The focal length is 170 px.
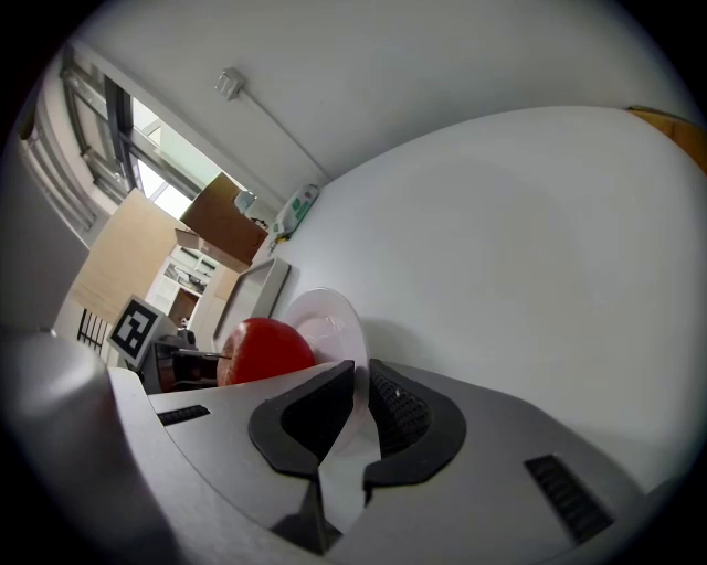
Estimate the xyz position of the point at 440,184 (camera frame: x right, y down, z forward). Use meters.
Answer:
(0.101, -0.122, 0.182)

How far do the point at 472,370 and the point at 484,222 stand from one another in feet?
0.403

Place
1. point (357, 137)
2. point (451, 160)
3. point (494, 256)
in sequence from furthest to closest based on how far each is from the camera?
point (357, 137), point (451, 160), point (494, 256)

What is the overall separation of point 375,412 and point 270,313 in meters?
0.252

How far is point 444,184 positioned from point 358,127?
406 mm

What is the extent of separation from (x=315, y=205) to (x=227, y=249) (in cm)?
56.4

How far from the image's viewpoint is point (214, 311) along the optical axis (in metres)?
1.154

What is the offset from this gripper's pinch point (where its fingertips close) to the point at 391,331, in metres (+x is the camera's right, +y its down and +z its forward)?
(0.033, -0.011, 0.028)

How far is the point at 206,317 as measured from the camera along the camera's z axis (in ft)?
3.570

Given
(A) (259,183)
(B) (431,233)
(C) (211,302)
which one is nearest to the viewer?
(B) (431,233)

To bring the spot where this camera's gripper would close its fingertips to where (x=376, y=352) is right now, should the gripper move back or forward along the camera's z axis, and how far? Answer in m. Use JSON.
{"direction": "forward", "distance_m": 0.026}

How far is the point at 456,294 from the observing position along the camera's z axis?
0.382 ft

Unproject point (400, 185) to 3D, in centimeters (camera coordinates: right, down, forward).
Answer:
(6.1, -14.7, 23.2)

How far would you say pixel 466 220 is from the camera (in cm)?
13.8

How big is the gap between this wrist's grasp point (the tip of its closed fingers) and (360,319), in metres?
0.055

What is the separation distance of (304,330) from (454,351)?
5.07 inches

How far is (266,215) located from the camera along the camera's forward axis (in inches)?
20.49

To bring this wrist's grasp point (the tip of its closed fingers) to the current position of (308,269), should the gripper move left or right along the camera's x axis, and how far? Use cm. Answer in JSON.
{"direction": "left", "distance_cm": 7.9}

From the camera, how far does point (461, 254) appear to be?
0.128 m

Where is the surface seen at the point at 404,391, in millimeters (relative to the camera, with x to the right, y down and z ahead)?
(21, 52, 69)

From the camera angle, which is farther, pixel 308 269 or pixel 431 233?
pixel 308 269

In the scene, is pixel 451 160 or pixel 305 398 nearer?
pixel 305 398

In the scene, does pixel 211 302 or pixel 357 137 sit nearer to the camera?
pixel 357 137

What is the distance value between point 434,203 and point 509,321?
0.478ft

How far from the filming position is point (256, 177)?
60.1 cm

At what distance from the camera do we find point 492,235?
4.58 inches

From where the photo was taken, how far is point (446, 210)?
0.516ft
